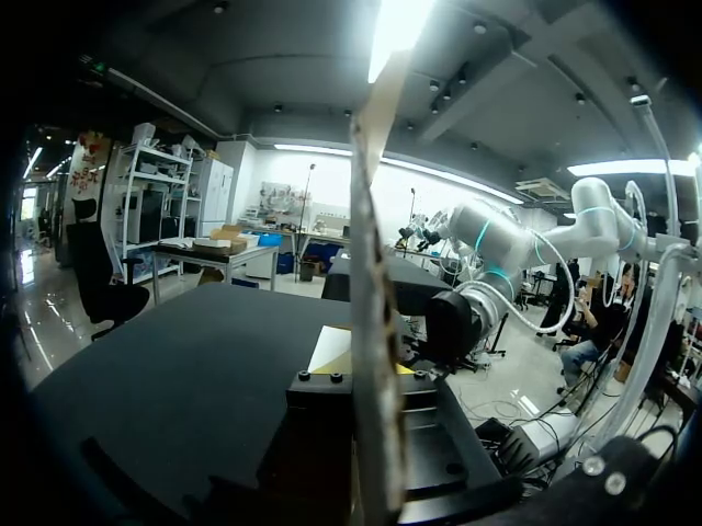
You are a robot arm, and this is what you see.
### please estimate depth for the point at (324, 113)
In feet, please.
about 12.5 feet

### Which one is more distant from the lens: the point at (491, 115) or the point at (485, 307)?
the point at (491, 115)

### Can you tell how far the point at (294, 217) is from the camera? In feet, please.
about 14.9 feet

